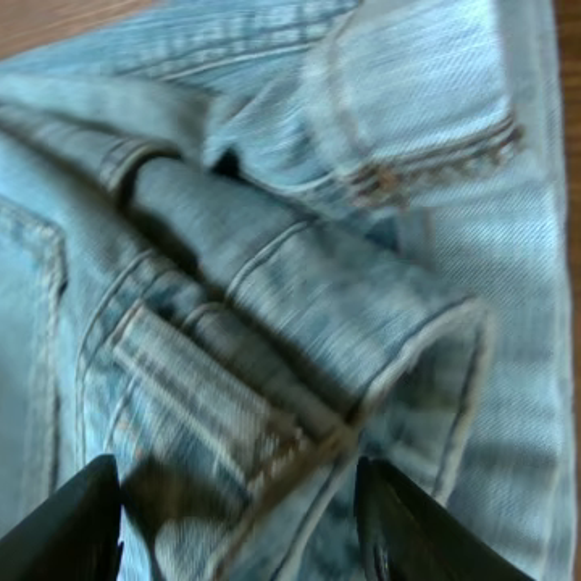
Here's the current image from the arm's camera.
- How much space is there between your fingertips and the denim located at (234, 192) (cm)?
- About 6.9 centimetres
